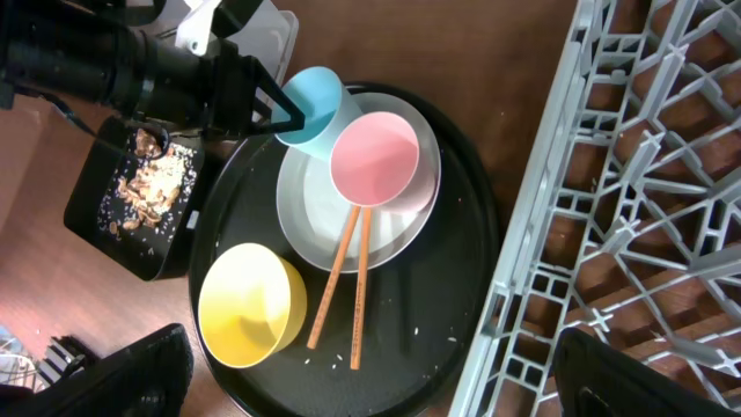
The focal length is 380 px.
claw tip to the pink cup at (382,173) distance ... 8.2 in
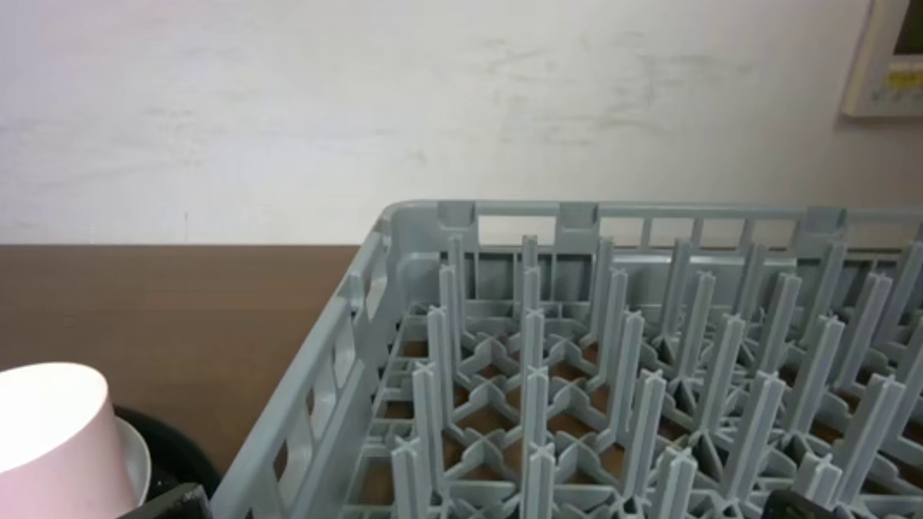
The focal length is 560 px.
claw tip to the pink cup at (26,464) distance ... 8.3 in
